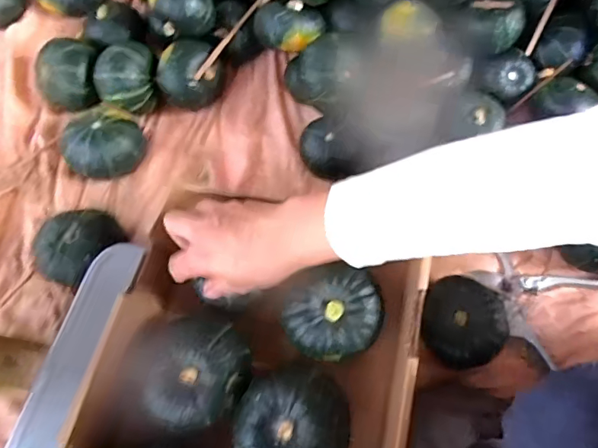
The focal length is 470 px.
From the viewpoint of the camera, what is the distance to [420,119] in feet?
1.922

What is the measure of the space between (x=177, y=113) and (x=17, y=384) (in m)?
0.368

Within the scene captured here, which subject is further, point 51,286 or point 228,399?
point 51,286

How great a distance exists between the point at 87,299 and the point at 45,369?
0.076 m

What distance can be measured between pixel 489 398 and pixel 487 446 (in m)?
0.080

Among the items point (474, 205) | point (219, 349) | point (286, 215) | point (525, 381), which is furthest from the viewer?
point (525, 381)

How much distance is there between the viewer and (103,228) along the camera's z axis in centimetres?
59.8

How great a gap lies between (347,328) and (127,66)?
0.435 m

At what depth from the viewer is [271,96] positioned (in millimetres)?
671

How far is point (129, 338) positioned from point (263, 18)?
41.9 centimetres

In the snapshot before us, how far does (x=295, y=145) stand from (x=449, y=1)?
0.277 meters

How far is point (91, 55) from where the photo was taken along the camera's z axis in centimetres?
63.3

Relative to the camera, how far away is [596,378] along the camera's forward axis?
0.916 feet

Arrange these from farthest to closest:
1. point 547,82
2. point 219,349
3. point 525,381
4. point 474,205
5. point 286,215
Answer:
point 547,82 > point 525,381 > point 219,349 > point 286,215 > point 474,205

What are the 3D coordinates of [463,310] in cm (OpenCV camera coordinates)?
(19.0, 9.7, 52.9)

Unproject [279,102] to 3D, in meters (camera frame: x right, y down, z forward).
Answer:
(-0.025, -0.177, 0.669)

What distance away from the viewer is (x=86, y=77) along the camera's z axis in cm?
62.8

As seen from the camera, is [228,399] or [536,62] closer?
[228,399]

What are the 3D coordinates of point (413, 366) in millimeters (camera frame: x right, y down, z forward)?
(97, 116, 392)

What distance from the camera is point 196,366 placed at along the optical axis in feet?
1.381

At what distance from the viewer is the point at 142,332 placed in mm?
481

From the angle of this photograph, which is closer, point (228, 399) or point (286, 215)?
point (286, 215)

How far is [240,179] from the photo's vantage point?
0.647 meters
